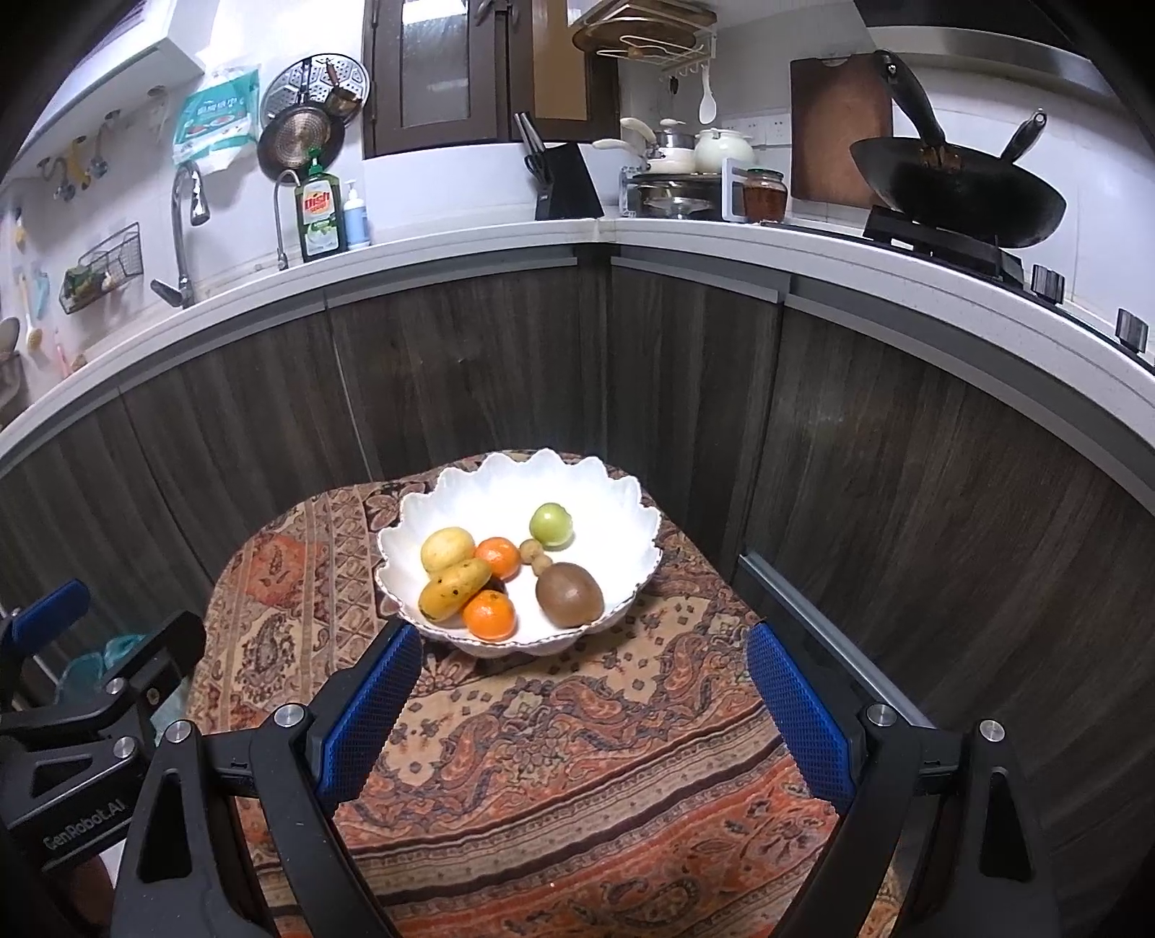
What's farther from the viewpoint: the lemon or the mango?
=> The lemon.
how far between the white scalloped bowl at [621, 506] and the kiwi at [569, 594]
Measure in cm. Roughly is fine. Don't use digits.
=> Fourteen centimetres.
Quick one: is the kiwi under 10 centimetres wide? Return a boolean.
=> True
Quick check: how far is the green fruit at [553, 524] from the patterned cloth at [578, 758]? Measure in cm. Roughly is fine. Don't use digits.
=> Twenty-four centimetres.
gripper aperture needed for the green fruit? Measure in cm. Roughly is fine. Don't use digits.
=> Five centimetres.
